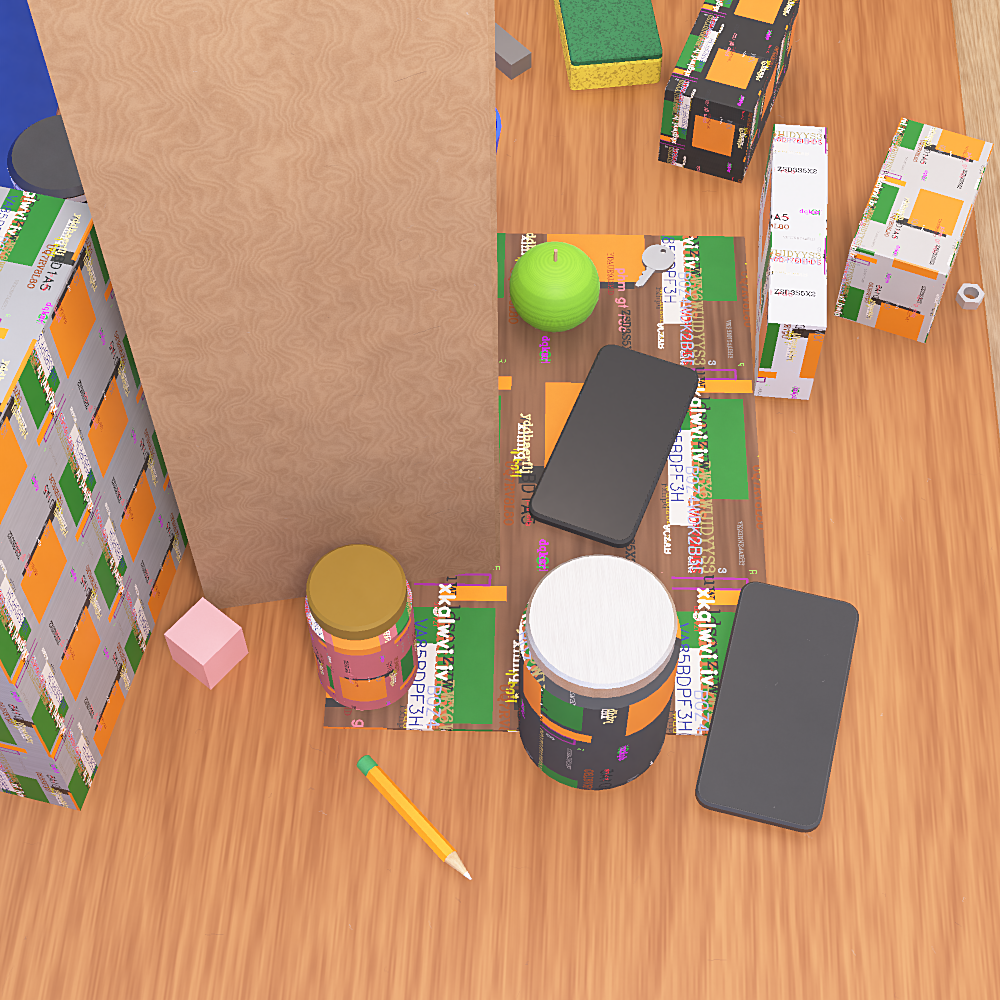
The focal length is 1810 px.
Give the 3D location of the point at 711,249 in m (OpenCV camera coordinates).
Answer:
(0.149, -0.176, 1.276)

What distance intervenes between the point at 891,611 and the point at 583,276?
29.7 centimetres

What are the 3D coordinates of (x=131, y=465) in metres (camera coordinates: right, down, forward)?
(-0.207, -0.019, 1.020)

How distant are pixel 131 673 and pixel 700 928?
14.60 inches

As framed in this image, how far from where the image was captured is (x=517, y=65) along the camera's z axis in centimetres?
135.9

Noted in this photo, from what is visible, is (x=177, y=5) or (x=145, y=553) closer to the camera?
(x=177, y=5)

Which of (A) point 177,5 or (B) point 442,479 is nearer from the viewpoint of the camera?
(A) point 177,5

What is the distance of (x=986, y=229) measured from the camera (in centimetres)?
225.1

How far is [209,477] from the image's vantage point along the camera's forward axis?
1.002 metres

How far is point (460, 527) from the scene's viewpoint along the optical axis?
3.577 feet

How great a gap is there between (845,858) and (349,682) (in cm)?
30.3

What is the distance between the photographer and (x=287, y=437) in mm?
981

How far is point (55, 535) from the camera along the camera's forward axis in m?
0.929

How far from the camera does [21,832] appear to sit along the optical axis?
1053 millimetres

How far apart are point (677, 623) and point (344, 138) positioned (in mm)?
340

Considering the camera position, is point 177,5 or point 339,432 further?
point 339,432

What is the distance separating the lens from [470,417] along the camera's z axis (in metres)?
0.993
